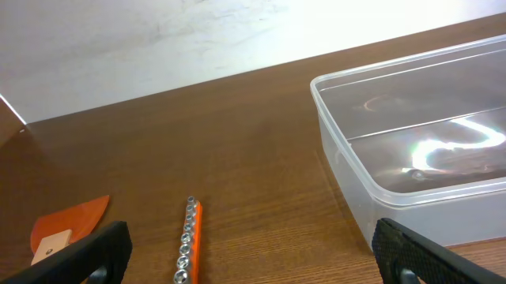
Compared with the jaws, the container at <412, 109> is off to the right.
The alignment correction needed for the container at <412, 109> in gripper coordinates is 20 centimeters to the right and 3 centimeters down.
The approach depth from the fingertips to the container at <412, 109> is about 24 centimeters.
